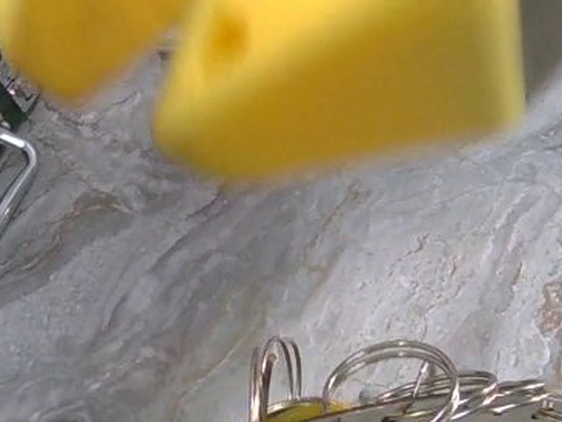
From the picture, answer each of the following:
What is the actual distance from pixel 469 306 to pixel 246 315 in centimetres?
10.6

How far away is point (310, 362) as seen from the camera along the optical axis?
27.8 cm

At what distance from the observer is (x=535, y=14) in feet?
0.19

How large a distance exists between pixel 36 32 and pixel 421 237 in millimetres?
256

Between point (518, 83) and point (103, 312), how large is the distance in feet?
0.97

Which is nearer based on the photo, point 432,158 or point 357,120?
point 357,120

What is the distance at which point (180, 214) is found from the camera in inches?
14.12

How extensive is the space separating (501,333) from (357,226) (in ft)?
0.30

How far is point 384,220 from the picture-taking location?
12.63 inches

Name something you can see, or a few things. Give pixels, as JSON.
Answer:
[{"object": "thin wire split ring", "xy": [275, 381]}]

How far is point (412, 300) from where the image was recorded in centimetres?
28.8

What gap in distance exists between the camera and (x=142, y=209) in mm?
368

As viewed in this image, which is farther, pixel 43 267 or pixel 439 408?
pixel 43 267

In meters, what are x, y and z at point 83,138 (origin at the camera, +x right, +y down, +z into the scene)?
(-0.142, -0.052, 0.428)

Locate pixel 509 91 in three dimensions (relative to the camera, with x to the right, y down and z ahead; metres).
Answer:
(0.023, -0.012, 0.062)

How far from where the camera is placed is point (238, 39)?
0.187 ft

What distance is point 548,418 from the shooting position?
0.413ft
